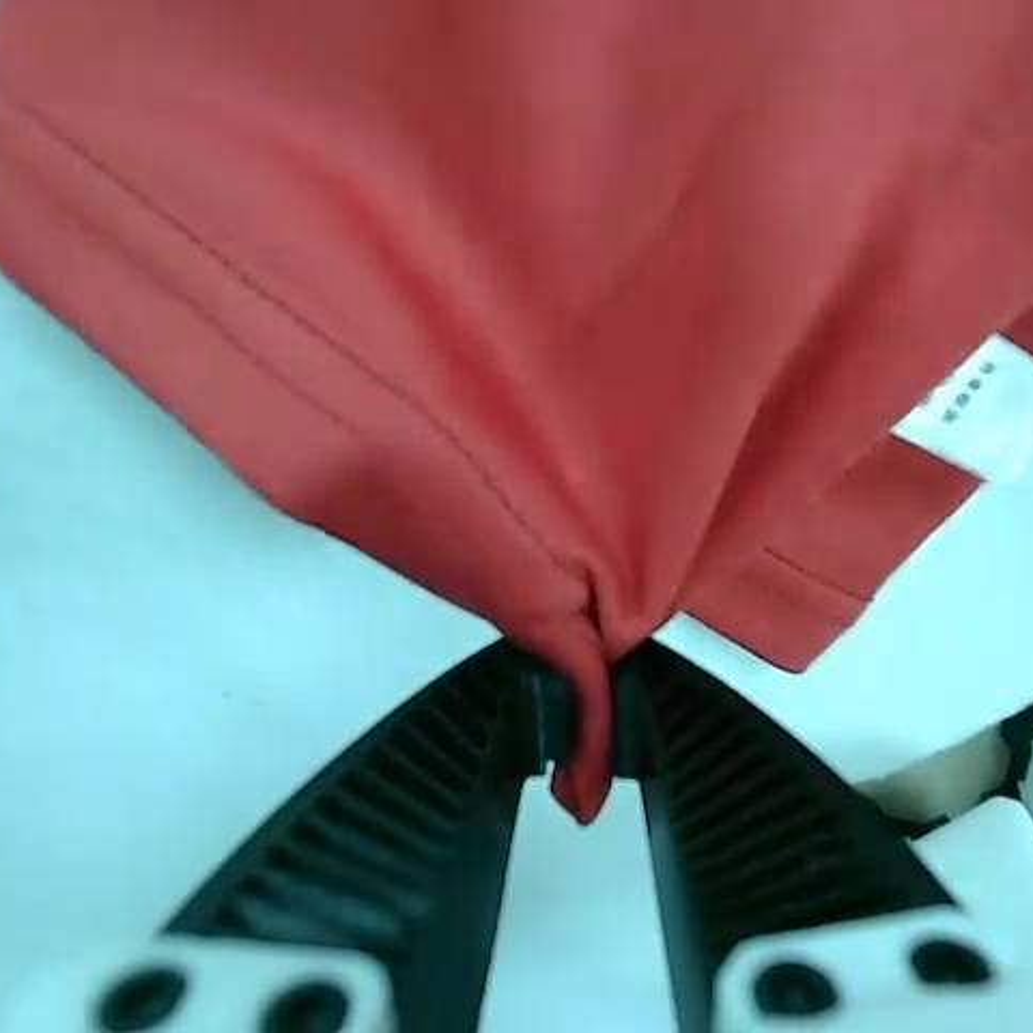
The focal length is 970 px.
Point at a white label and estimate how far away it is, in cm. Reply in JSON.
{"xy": [986, 407], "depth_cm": 17.4}
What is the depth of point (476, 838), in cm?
9.4
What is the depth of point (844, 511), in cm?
18.0
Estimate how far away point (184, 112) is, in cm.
12.9
